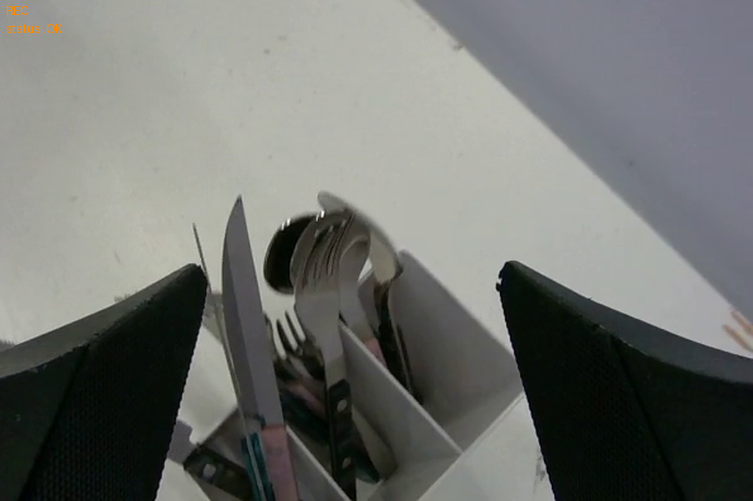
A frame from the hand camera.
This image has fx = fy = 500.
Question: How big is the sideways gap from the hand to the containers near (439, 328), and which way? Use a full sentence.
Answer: With respect to the gripper tips, the lateral displacement of the containers near (439, 328) is 0.045 m to the right.

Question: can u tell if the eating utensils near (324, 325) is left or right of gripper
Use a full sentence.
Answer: In this image, the eating utensils near (324, 325) sit on the gripper's left.

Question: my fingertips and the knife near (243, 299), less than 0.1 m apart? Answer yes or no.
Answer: yes

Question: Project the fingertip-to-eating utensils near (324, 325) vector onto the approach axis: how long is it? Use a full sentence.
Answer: In the gripper's forward direction, the gap from the tips to the eating utensils near (324, 325) measures 0.032 m.

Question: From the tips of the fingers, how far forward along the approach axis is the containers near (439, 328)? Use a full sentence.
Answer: Along where the gripper points, the separation between its tips and the containers near (439, 328) is 0.038 m.

